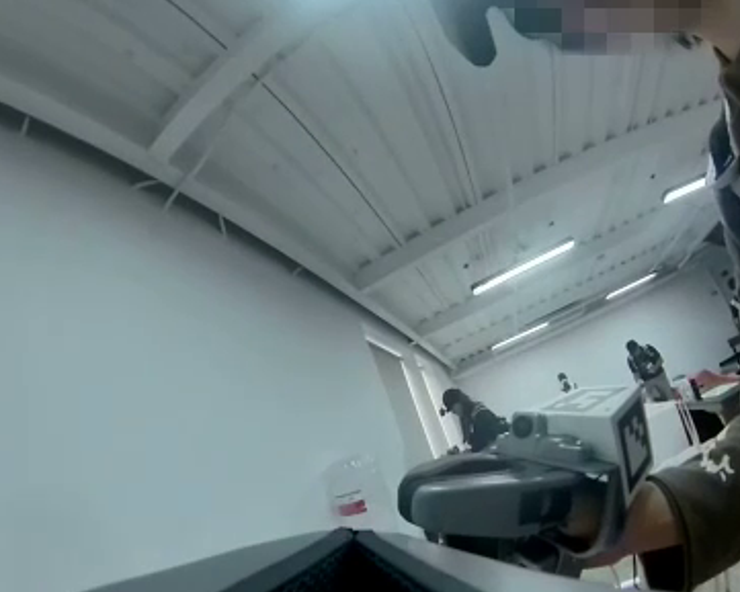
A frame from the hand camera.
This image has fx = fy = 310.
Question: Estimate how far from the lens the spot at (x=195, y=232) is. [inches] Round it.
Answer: I'd estimate 56 in.

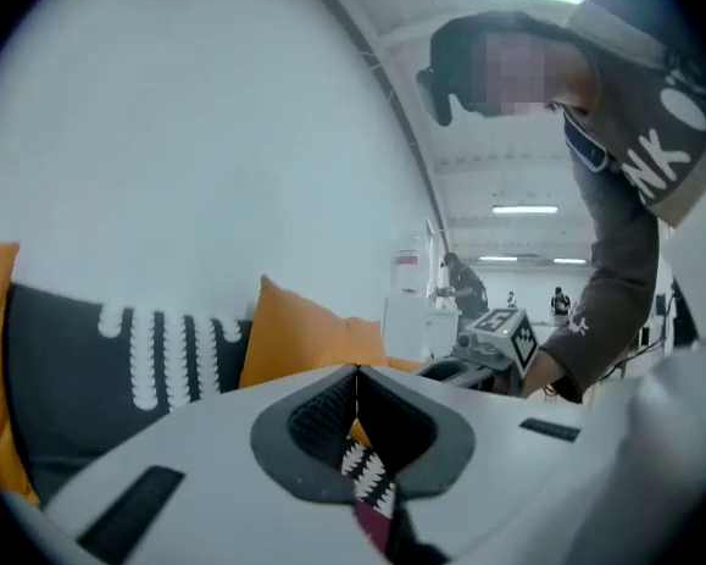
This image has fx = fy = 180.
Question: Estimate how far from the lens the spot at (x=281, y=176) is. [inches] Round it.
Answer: I'd estimate 22 in.

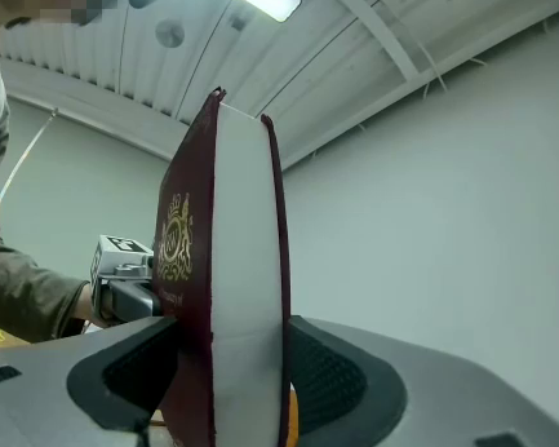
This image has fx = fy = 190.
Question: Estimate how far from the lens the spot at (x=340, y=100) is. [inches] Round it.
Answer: I'd estimate 58 in.

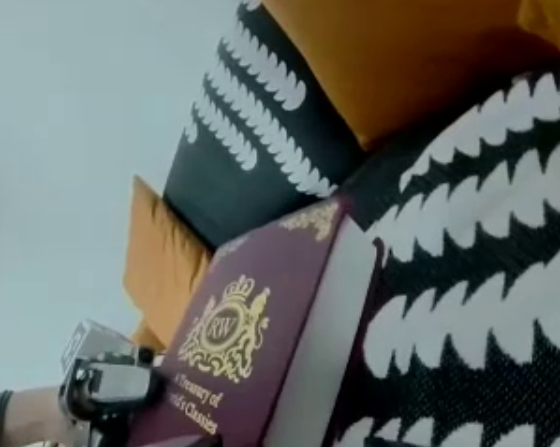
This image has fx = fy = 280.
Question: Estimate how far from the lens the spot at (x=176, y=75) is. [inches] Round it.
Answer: I'd estimate 23 in.

